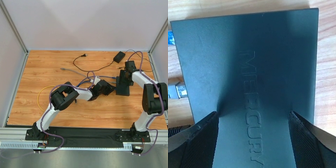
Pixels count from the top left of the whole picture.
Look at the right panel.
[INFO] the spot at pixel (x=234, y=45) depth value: 13.0 centimeters
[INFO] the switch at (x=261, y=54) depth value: 13.1 centimeters
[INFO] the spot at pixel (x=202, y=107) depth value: 15.0 centimeters
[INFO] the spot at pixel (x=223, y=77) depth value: 13.9 centimeters
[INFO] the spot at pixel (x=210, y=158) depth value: 12.3 centimeters
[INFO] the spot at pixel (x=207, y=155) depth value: 11.4 centimeters
